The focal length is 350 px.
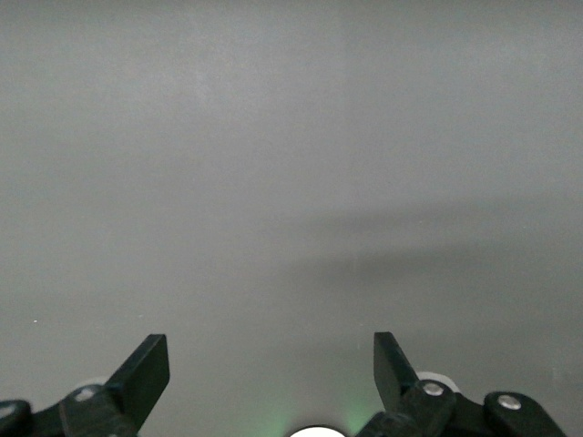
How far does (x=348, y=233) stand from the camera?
0.582 metres

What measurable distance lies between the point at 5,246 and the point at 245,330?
0.429 metres

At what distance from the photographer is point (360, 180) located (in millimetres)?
560

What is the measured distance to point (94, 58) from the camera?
517mm

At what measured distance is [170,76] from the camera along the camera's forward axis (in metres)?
0.523

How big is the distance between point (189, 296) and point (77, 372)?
0.885 feet

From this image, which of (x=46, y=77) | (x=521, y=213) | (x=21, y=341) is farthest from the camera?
(x=21, y=341)

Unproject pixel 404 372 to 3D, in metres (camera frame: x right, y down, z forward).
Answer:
(0.037, 0.050, 0.117)

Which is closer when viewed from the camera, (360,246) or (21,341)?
(360,246)

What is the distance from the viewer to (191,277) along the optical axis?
1.976 ft

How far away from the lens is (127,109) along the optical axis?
0.535m

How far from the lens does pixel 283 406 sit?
667 mm

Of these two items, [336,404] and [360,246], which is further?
[336,404]

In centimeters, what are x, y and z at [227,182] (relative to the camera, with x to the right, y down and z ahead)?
(-10.7, -6.3, 56.2)

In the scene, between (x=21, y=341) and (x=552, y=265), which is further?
(x=21, y=341)

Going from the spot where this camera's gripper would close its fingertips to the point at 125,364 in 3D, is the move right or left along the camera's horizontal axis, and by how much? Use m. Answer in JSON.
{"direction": "left", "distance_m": 0.050}

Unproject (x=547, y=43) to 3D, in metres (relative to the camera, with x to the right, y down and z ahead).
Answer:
(0.369, -0.261, 0.509)

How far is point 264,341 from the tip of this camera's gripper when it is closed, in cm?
49.5

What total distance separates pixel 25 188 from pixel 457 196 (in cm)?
69.8

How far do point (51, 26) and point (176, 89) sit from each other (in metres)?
0.194

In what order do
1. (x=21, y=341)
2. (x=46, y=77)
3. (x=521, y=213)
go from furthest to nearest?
(x=21, y=341), (x=521, y=213), (x=46, y=77)

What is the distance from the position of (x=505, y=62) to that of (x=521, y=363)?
523 mm

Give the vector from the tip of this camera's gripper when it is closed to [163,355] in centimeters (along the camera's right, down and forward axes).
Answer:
(-4.4, -0.7, -1.9)

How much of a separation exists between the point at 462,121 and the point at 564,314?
0.394 m

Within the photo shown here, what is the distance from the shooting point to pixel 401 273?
599 mm

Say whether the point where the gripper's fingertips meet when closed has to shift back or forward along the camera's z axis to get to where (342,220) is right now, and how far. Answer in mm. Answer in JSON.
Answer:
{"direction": "forward", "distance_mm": 412}

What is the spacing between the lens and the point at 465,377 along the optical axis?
2.133ft
